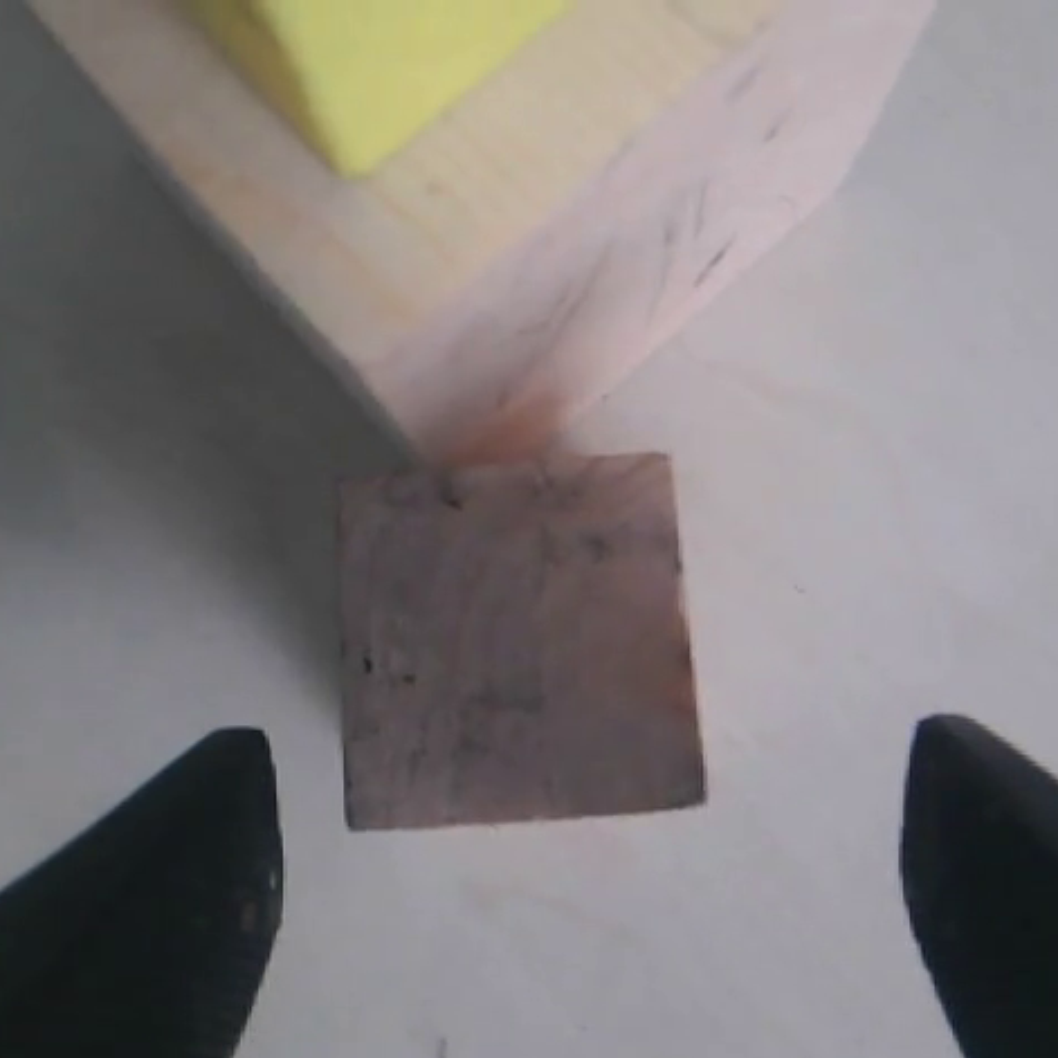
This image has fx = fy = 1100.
Measure the width of the brown cube at (520, 650) from the image. Reply in plain English.
For the brown cube at (520, 650), the width is 1.5 inches.

nearer the camera? the yellow cube at (360, 73) or the brown cube at (520, 650)
Reply in plain English.
Measured from the camera, the closer of the yellow cube at (360, 73) and the brown cube at (520, 650) is the yellow cube.

Compute the norm of the vector from the yellow cube at (360, 73) to the brown cube at (520, 650). Reply in plain English.
The Euclidean distance from the yellow cube at (360, 73) to the brown cube at (520, 650) measures 2.5 inches.

